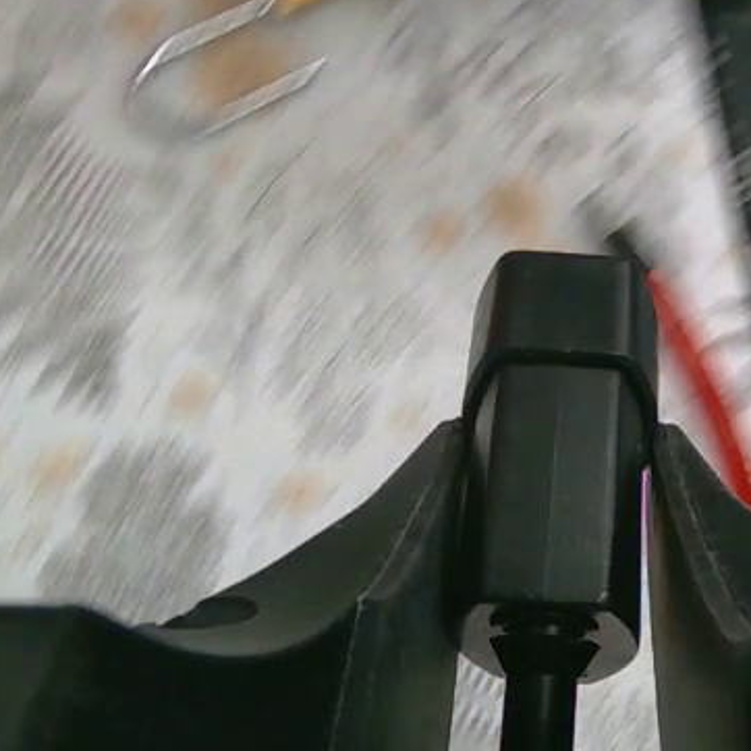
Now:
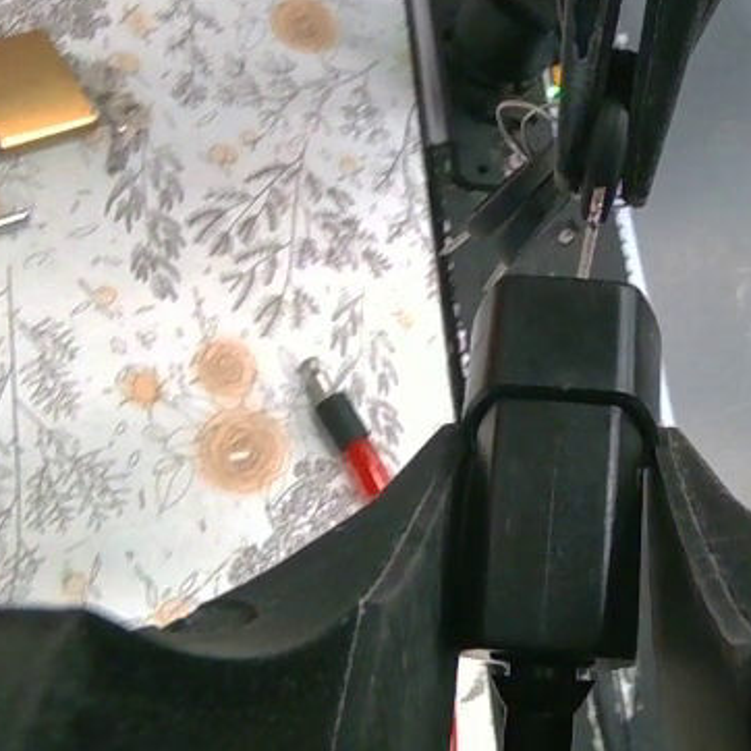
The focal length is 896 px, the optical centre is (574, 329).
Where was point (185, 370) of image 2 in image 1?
[476, 213]
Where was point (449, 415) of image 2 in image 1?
[734, 244]
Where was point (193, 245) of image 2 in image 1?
[472, 85]
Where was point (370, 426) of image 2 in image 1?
[655, 260]
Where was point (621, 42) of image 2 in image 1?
moved
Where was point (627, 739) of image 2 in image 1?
out of view
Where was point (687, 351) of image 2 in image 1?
out of view
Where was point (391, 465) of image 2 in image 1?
[682, 297]
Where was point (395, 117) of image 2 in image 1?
out of view
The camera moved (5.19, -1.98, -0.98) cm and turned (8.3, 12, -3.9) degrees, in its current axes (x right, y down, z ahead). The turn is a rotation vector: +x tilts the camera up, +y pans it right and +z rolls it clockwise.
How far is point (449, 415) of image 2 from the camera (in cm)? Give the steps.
Same point in image 1: (734, 244)
Lens distortion: small
Without the rotation = (734, 244) rotated by (-8.3, -12, 3.9) degrees = (545, 379)
Shift in x = 545 - 449 = 96 px
Pixels from centre = 545 - 574 = -29 px
Depth = (focal length * move right - pixels from centre * move ahead) / shift = (896 * 5.19 - (-29) * (-0.98)) / 96 = (4650.24 - 28.42) / 96 = 4621.82 / 96 = 48.1 cm
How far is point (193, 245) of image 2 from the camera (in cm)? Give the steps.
Same point in image 1: (472, 85)
Lens distortion: small
Without the rotation = (472, 85) rotated by (-8.3, -12, 3.9) degrees = (293, 200)
Shift in x = 293 - 193 = 100 px
Pixels from centre = 293 - 574 = -281 px
Depth = (focal length * move right - pixels from centre * move ahead) / shift = (896 * 5.19 - (-281) * (-0.98)) / 100 = (4650.24 - 275.38) / 100 = 4374.86 / 100 = 43.7 cm
